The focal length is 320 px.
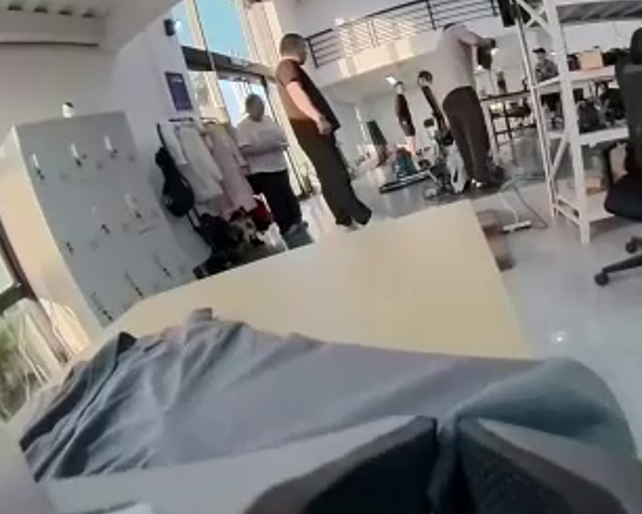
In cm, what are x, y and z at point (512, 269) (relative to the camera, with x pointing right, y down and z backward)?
(108.9, 7.1, -159.0)

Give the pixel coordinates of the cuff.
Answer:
[561, 405]

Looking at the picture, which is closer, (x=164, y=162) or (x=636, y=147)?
(x=636, y=147)

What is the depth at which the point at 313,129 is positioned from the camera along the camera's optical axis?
2.30 metres

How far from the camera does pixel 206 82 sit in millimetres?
4428

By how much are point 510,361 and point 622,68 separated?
5.417ft

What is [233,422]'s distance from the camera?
10.29 inches

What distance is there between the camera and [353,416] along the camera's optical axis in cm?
20.7

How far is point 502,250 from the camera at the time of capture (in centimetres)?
170.1

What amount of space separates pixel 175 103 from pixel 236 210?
137.2 centimetres

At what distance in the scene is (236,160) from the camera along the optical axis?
352.7cm

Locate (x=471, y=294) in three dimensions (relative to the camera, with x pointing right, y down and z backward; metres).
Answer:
(0.143, 0.038, -0.283)

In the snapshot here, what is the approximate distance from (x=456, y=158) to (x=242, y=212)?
2321mm

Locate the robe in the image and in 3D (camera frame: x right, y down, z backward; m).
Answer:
[238,384], at (-0.086, 0.122, -0.315)

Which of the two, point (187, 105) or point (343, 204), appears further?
point (187, 105)

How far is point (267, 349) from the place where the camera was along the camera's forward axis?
0.35 m

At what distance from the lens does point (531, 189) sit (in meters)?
2.02

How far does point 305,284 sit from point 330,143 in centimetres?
202.1
